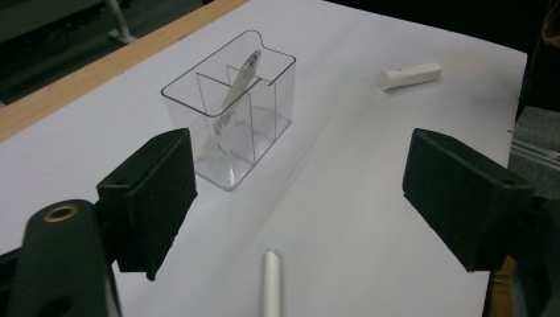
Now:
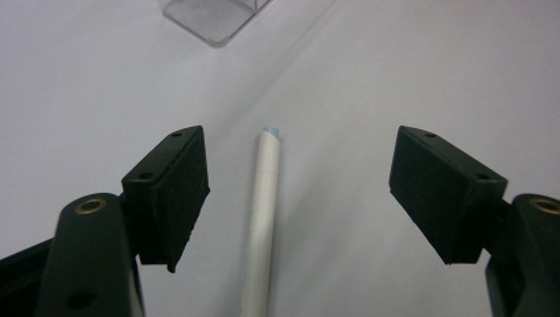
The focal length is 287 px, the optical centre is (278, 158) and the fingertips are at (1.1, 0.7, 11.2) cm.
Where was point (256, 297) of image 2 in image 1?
out of view
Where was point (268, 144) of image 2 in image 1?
[271, 261]
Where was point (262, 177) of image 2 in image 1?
[268, 287]
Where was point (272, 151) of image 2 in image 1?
[275, 265]
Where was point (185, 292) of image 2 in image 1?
out of view
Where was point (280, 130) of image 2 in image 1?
[280, 249]
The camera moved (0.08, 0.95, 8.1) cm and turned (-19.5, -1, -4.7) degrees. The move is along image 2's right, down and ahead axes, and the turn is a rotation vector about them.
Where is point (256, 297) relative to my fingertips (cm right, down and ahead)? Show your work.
Same point in image 1: out of view, so can't triangulate
Estimated depth ≈ 14.0 cm
Right of the camera = (x - centre x) · depth / focal length = (256 - 278) · 14.0 / 287 = -1.1 cm
Down from the camera = (y - centre y) · depth / focal length = (297 - 158) · 14.0 / 287 = 6.8 cm
From the fingertips = (right, down, depth) - fingertips = (-1.1, 6.8, 14.0) - (1.1, 0.7, 11.2) = (-2.2, 6.1, 2.8) cm
Would the fingertips close on that exact spot? no
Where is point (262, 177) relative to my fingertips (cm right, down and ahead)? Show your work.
Same point in image 1: (268, 287)
Lens distortion: small
With the camera's turn undone = (268, 287) rotated by (19.5, 1, 4.7) degrees = (268, 181)
Disparity in x = 268 - 262 = 6 px, too small to triangulate
Estimated depth ≈ 15.6 cm
Right of the camera = (x - centre x) · depth / focal length = (262 - 278) · 15.6 / 287 = -0.9 cm
Down from the camera = (y - centre y) · depth / focal length = (177 - 158) · 15.6 / 287 = 1.0 cm
From the fingertips = (right, down, depth) - fingertips = (-0.9, 1.0, 15.6) - (1.1, 0.7, 11.2) = (-2.0, 0.3, 4.4) cm
Would the fingertips close on that exact spot? no
